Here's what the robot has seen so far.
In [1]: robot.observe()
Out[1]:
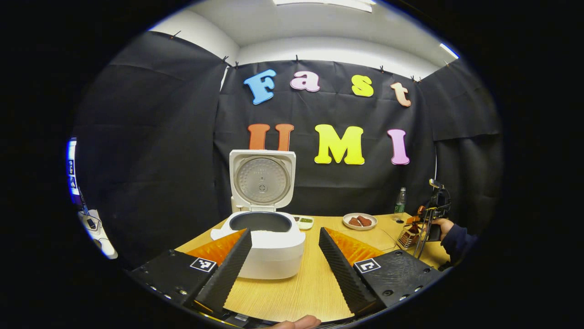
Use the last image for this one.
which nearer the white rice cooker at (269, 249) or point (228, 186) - The white rice cooker at (269, 249).
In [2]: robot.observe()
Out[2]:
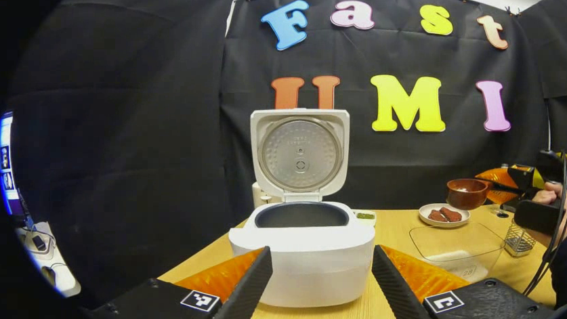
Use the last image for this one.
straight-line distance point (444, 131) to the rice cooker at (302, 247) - 33in.
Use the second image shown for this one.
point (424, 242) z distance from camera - 18in.
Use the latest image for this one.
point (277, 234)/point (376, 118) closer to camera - Point (277, 234).
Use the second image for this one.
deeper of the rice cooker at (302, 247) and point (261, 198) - Point (261, 198).
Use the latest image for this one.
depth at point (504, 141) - 23in.
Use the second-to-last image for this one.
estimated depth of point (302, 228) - 25in.
